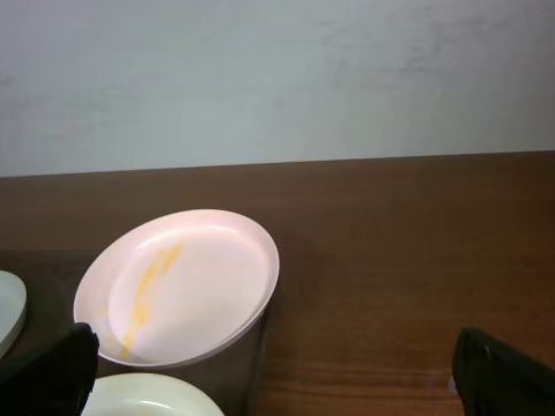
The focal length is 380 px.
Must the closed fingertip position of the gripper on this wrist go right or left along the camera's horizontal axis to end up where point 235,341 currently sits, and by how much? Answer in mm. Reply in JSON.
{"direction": "left", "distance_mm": 33}

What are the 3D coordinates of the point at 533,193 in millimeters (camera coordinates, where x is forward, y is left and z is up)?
(468, -319, 18)

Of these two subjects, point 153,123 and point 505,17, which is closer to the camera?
point 505,17

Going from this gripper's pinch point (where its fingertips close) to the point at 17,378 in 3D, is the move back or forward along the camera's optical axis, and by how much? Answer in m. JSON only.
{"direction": "back", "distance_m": 0.028}

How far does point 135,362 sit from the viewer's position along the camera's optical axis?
0.979ft

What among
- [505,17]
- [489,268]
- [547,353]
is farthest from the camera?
[505,17]

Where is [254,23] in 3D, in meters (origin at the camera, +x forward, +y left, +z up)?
(0.533, 0.032, 0.264)

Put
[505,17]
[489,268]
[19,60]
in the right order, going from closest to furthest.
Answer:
1. [489,268]
2. [505,17]
3. [19,60]

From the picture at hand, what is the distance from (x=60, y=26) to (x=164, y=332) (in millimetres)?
510

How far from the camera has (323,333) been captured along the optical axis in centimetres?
31.1

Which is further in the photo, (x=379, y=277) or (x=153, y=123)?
(x=153, y=123)

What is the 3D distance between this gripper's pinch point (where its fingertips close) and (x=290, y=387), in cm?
19.9

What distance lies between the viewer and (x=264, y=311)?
334 mm

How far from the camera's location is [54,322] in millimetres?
349

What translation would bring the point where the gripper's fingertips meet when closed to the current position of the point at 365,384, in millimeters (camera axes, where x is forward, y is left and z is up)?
(172, -64, -91)

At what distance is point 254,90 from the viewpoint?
580mm

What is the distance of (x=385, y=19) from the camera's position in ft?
1.680

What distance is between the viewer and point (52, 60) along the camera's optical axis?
0.590 m

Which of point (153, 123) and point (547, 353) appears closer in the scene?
point (547, 353)

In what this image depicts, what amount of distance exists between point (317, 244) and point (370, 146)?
0.255 meters

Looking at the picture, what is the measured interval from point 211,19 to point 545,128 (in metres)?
0.520

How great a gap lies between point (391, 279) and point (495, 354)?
29.1 centimetres

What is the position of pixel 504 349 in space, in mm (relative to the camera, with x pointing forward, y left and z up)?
(78, -47, -29)

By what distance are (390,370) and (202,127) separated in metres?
0.474

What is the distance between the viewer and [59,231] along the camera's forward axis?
1.659 ft

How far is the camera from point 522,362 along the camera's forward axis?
72 mm

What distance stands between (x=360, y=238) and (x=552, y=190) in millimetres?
263
